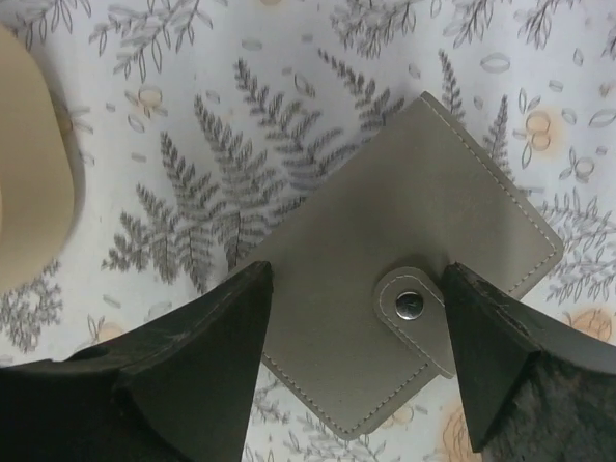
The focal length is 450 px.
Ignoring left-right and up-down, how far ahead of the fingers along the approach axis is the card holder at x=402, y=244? Close to 0.6 centimetres.
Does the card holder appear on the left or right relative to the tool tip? Easy: right.
